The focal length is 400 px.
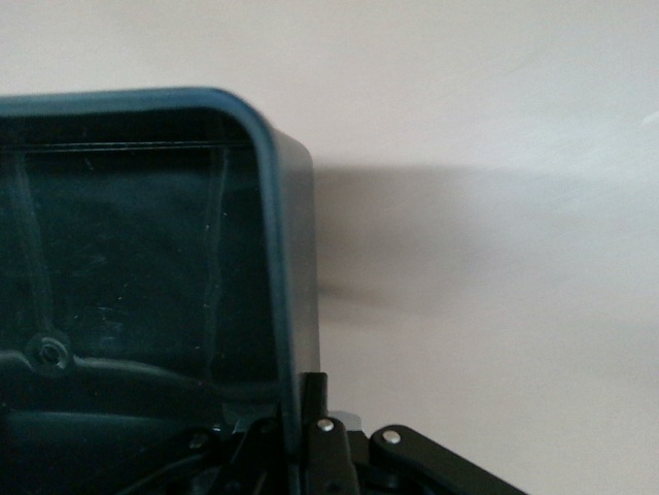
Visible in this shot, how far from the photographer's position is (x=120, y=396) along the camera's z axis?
0.23 meters

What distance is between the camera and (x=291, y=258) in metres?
0.11

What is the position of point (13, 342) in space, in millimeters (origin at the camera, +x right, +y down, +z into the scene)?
(-181, 53, 225)

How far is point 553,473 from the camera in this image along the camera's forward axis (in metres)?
0.27

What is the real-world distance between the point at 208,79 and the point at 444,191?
0.585 feet

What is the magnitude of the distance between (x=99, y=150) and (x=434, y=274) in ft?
0.68

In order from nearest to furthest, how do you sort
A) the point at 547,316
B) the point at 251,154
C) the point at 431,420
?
the point at 251,154 < the point at 547,316 < the point at 431,420

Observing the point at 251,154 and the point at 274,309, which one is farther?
the point at 251,154

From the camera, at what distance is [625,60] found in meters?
0.22

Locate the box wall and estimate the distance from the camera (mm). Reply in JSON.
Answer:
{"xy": [279, 268], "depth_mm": 104}

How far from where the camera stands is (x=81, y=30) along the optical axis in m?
0.29

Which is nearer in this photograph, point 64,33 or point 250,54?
point 250,54

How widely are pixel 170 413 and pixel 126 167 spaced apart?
137 mm

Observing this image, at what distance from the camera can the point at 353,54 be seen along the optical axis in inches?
9.90

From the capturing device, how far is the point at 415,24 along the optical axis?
0.789ft

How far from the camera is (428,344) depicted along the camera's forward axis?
10.80 inches

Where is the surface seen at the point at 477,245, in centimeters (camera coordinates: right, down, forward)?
(9.3, -0.2, 25.5)

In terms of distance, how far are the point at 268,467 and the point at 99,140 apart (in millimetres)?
168
